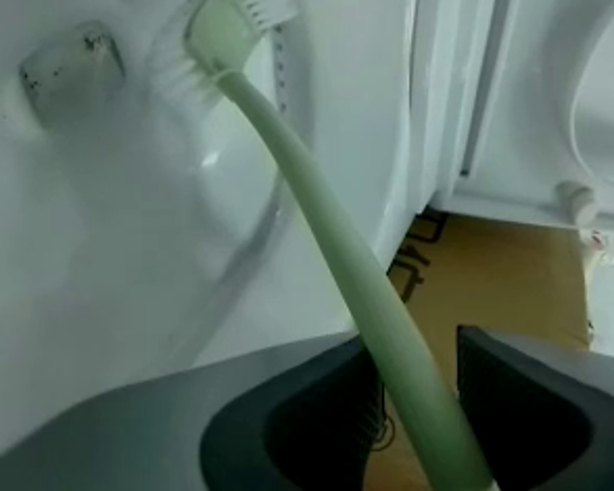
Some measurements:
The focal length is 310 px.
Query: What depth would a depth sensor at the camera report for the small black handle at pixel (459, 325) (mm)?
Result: Not in the image.
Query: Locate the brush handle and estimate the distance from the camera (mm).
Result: (374, 304), 102mm
